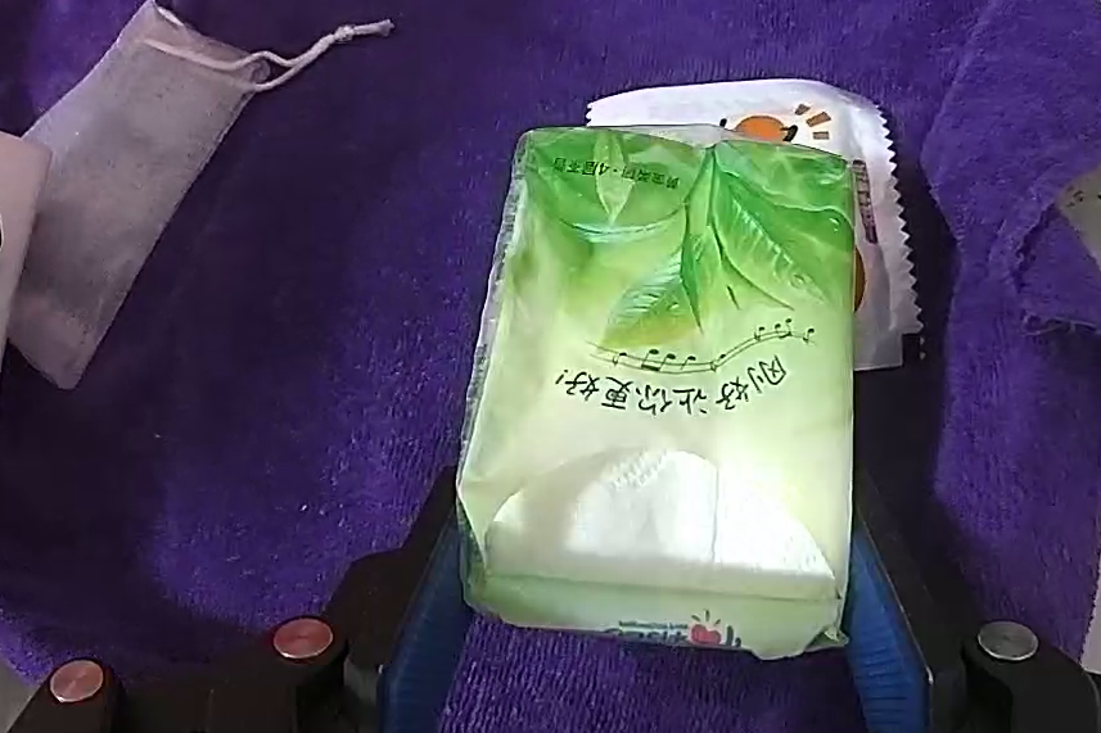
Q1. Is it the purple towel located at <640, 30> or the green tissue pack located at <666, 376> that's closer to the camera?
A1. green tissue pack

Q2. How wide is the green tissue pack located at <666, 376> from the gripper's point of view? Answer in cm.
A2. 5.3

